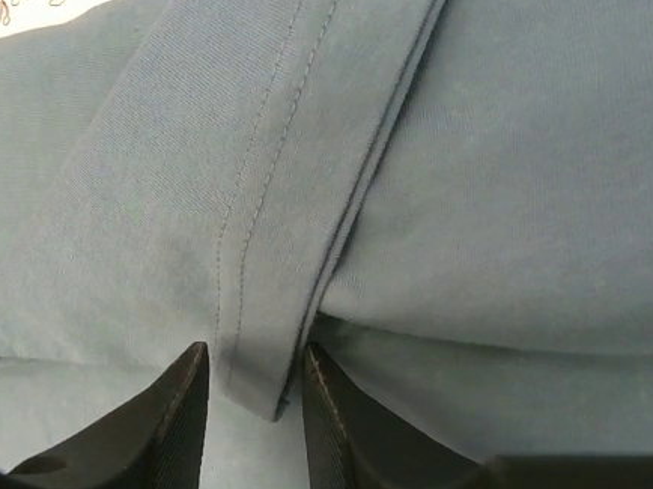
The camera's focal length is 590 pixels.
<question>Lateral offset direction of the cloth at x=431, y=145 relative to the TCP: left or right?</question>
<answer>Right.</answer>
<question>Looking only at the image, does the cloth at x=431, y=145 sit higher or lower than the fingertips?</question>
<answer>Higher.</answer>
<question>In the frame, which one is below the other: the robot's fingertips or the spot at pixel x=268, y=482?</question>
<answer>The spot at pixel x=268, y=482.</answer>
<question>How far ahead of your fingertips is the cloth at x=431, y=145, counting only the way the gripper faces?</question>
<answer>About 0.015 metres.</answer>
